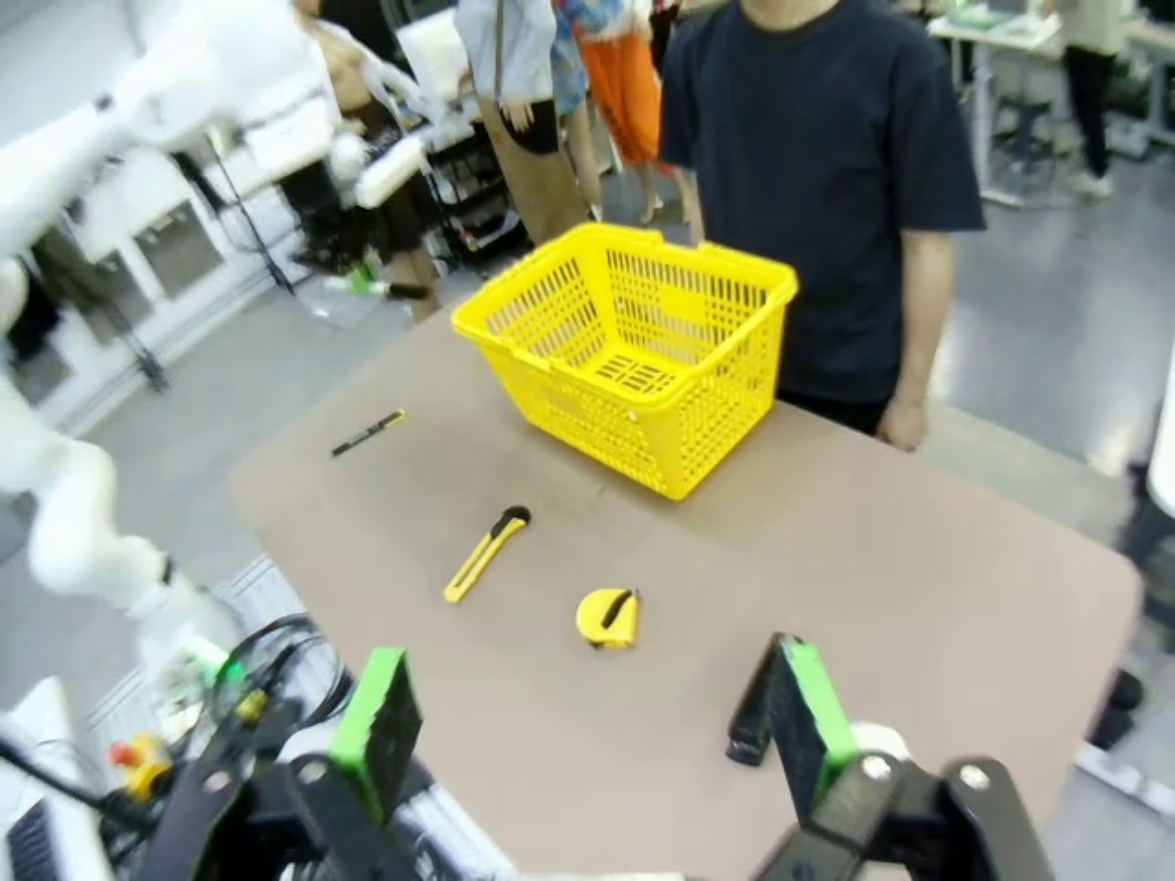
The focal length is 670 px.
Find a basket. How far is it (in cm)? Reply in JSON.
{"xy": [630, 344], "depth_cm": 96.0}
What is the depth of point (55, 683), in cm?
92.3
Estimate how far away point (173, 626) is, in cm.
84.0
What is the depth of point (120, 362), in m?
3.55
